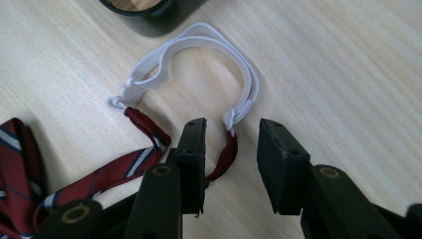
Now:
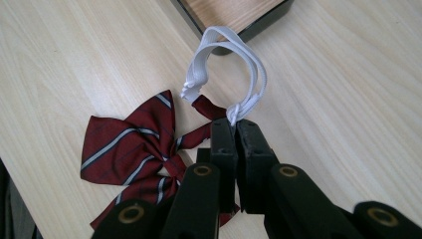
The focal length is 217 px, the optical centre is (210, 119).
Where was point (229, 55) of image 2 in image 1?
[171, 34]
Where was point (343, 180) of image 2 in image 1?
hidden
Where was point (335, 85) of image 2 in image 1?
[352, 69]
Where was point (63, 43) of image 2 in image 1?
out of view
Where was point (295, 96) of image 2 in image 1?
[287, 94]
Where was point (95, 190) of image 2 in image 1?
out of view
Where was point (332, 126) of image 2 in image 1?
[351, 139]
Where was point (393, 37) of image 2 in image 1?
out of view
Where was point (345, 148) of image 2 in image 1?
[373, 172]
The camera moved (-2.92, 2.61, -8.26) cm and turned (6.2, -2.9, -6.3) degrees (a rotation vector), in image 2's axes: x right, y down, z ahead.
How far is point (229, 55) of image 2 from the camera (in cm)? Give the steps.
In image 1: (171, 34)
Lens distortion: small
Without the rotation = (171, 34) rotated by (-6.2, 2.9, 6.3) degrees = (191, 58)
Parallax in x = 191 − 229 = -38 px
Pixels from centre = 191 − 210 = -19 px
Depth = (focal length × move right − pixels from centre × move ahead) / parallax = (217 × (-2.92) − (-19) × (-8.26)) / (-38) = (-633.64 − 156.94) / (-38) = -790.58 / (-38) = 20.8 cm
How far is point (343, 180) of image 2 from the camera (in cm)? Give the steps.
In image 1: hidden, so can't triangulate
Estimated depth ≈ 19.2 cm
